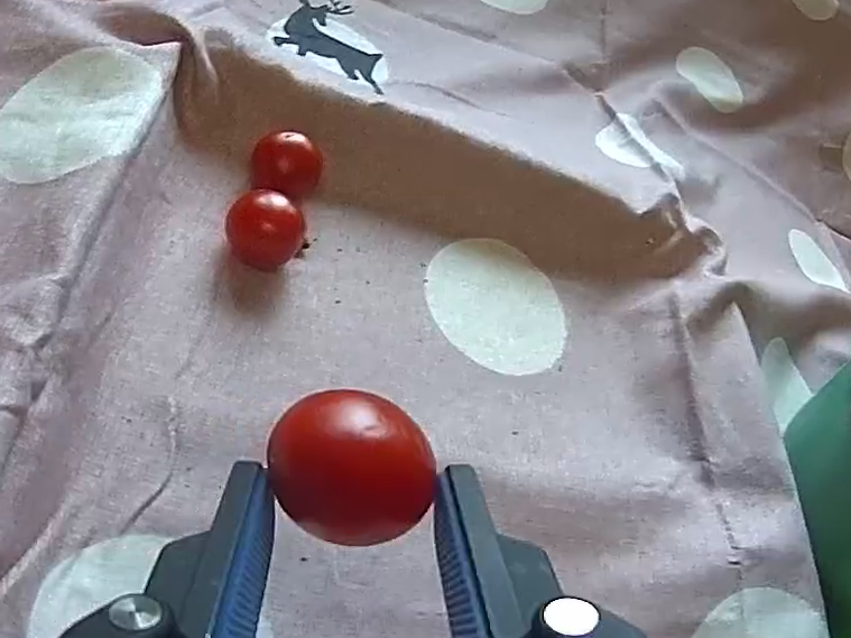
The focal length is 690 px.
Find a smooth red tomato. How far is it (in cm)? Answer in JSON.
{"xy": [350, 483], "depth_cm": 10.9}
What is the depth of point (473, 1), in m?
0.43
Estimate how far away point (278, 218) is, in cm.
23.2
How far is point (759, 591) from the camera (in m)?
0.20
